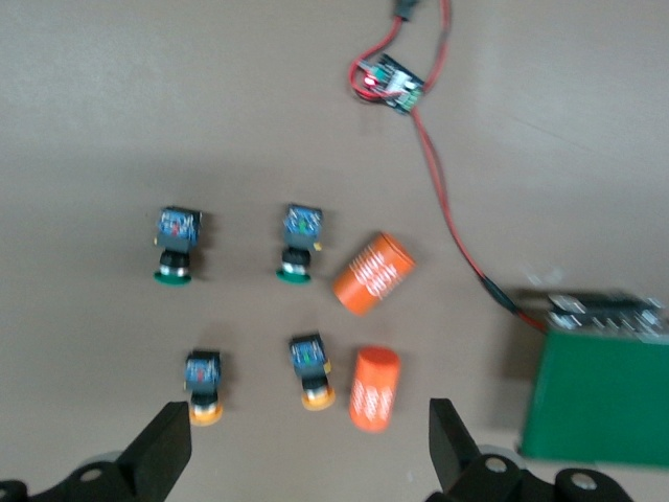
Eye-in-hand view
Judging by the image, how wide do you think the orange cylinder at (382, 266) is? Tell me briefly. The orange cylinder at (382, 266): about 0.048 metres.
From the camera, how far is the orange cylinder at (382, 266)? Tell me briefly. Looks like 0.398 metres.
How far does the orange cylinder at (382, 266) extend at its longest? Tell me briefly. About 0.084 metres, I think.
